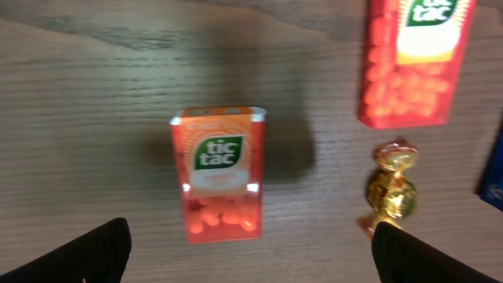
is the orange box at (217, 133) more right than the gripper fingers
No.

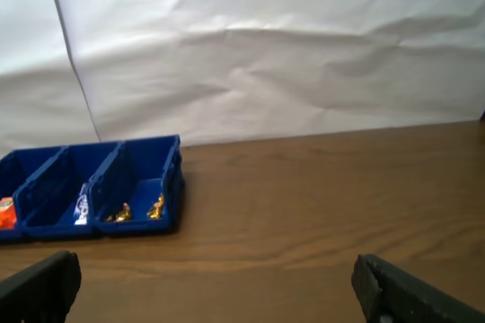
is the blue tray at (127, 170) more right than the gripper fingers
No.

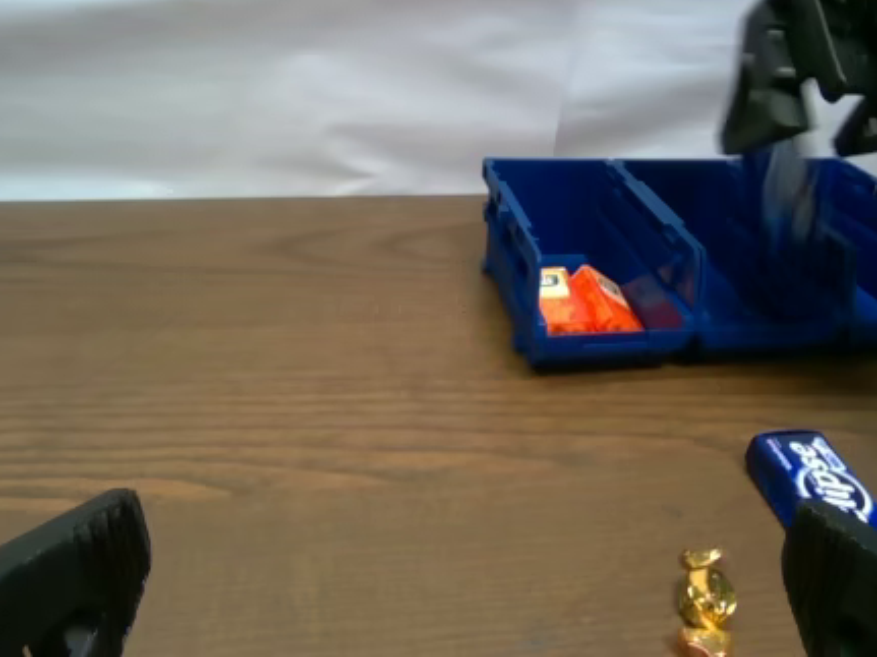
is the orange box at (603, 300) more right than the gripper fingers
Yes.

